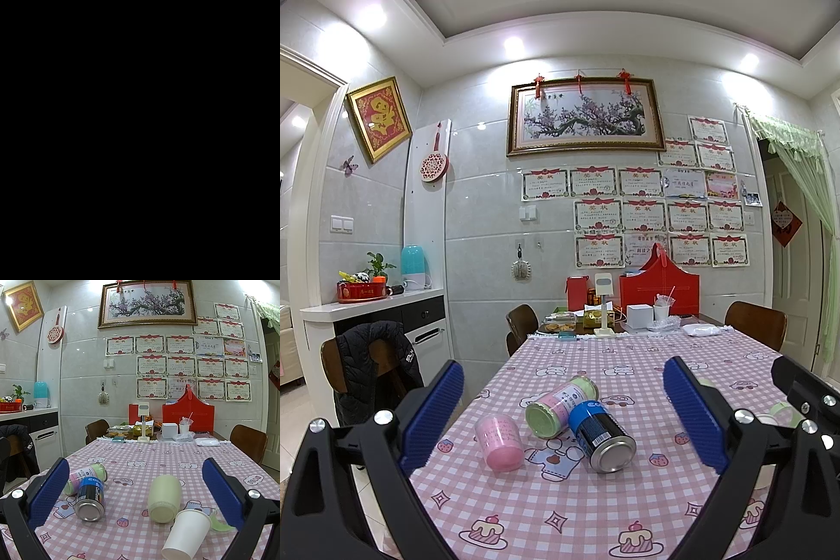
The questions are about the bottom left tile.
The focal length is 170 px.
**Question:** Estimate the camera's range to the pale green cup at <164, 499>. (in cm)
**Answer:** Approximately 31.4 cm.

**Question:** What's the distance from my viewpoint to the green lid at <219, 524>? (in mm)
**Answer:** Close to 284 mm.

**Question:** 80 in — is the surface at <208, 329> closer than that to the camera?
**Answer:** yep

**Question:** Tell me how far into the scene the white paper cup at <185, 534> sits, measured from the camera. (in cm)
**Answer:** Around 21.6 cm.

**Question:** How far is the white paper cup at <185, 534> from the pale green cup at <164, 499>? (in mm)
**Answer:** Around 104 mm, point to point.

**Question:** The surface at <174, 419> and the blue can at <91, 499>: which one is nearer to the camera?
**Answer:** The blue can at <91, 499> is the nearer one.

